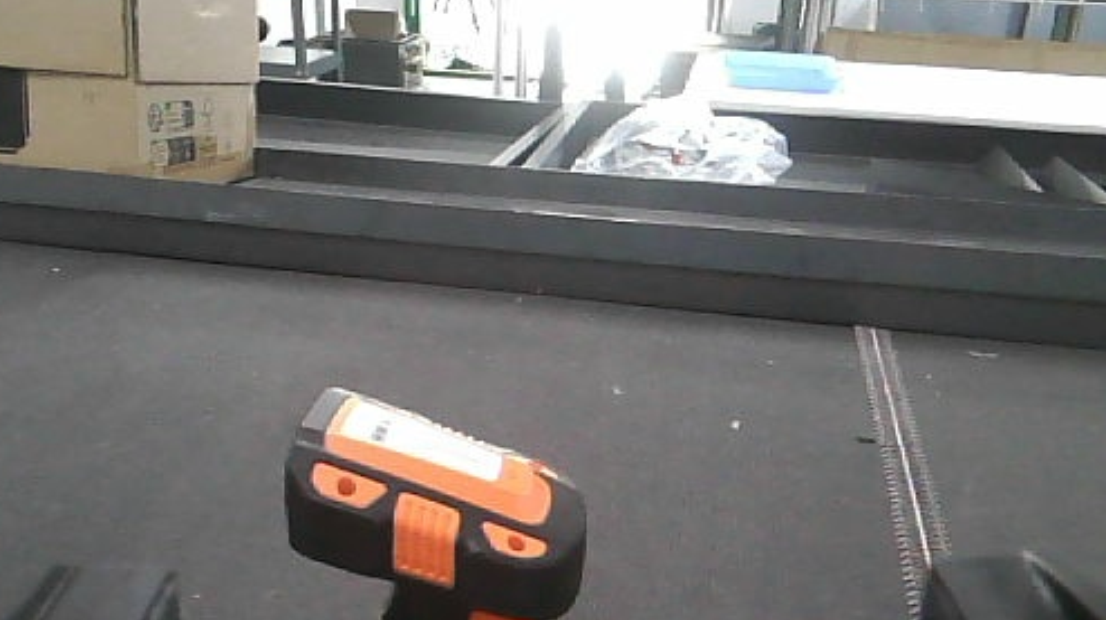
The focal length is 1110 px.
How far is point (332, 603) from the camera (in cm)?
58.2
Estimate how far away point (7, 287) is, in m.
0.98
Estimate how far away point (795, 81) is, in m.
2.25
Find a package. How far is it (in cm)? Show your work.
Location: (670, 137)
Edges: (605, 133), (786, 146)
Apparent size = √((786 − 605)² + (146 − 133)²) = 181 px
Actual size ≈ 28.8 cm
Depth = focal length × actual size / apparent size = 1110 × 28.8 / 181 = 176.6 cm
